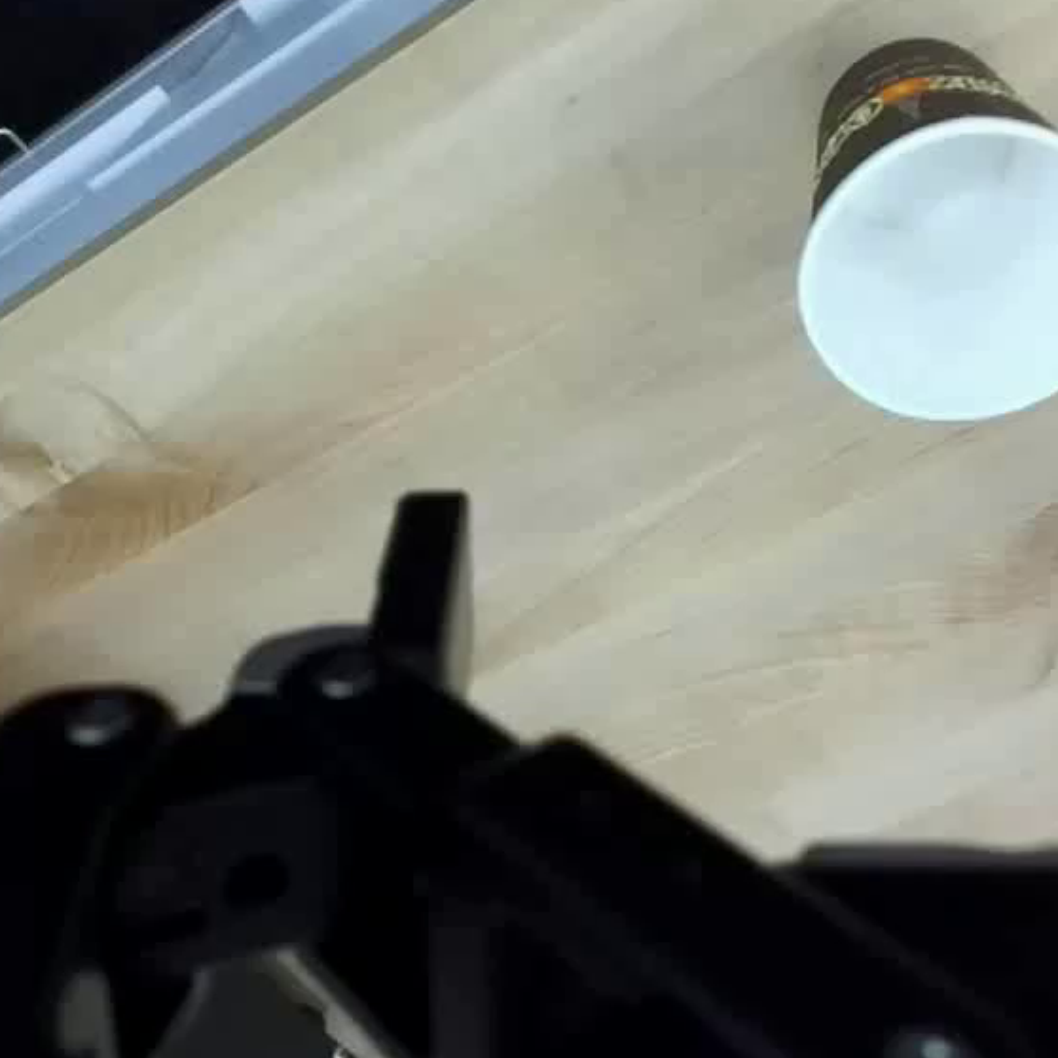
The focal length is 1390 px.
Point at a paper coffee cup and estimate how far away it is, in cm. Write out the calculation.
Position in the image: (971, 260)
Edges: (836, 376), (1049, 125)
Size in the image = √((1049 - 836)² + (376 - 125)²) = 329 px
Real size ≈ 8.8 cm
Depth = focal length × real size / size in the image = 1390 × 8.8 / 329 = 37.2 cm
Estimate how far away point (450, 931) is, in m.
0.095
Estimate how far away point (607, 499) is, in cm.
54.5
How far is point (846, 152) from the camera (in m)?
0.374
